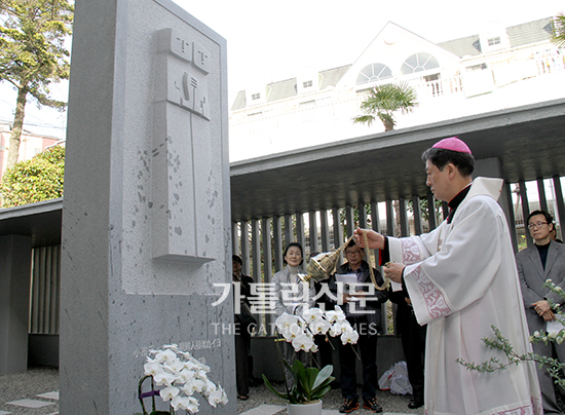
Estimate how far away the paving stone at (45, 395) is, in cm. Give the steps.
Endpoints: (35, 395), (59, 397)
Real size ~ 31.8 cm
Apparent size = sqrt((59 - 35)**2 + (397 - 395)**2) = 24 px
Focal length ~ 470 px
Depth = focal length * real size / apparent size = 470 * 31.8 / 24 = 622.8 cm
